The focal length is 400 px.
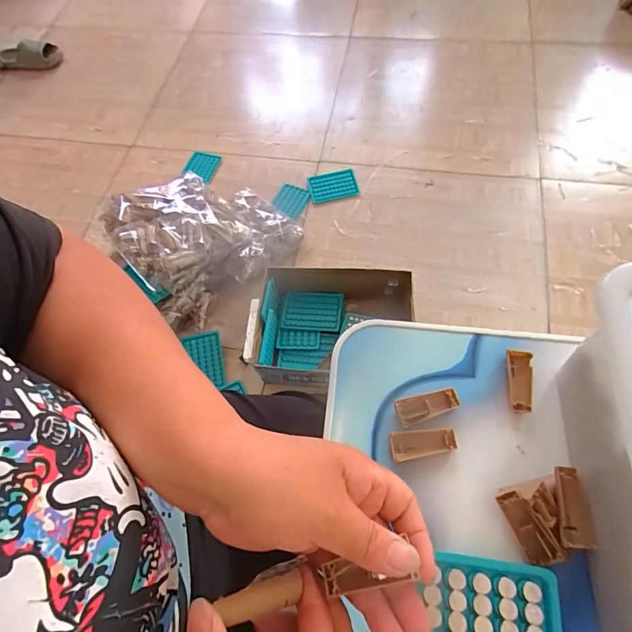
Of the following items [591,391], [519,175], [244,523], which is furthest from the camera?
[519,175]

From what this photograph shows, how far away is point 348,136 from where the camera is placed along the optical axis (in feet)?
4.29

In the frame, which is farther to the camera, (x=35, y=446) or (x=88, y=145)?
(x=88, y=145)

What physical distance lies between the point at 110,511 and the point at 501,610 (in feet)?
0.81

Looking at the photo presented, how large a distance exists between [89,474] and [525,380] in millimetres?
314

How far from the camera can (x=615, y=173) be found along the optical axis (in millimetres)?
1136

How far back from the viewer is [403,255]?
1020 mm

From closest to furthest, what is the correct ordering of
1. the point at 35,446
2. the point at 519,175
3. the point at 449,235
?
the point at 35,446, the point at 449,235, the point at 519,175

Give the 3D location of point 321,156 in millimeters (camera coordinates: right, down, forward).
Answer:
(16, -484, 1207)

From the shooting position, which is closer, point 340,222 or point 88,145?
point 340,222

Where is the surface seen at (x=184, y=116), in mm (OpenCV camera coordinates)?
(-437, -666, 1318)

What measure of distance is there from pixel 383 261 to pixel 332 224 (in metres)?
0.18

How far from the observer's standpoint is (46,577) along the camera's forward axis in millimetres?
166

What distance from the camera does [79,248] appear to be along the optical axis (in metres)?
0.29

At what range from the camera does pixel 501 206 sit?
109.8 cm

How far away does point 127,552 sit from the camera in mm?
201

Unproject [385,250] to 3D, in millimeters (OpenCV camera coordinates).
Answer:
(179, -169, 1033)

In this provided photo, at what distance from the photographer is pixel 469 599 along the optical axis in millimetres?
263

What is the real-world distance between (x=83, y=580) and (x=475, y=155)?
132.0 centimetres

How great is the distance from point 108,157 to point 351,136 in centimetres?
77.1

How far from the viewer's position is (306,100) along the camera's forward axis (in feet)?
5.05

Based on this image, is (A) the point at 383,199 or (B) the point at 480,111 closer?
(A) the point at 383,199
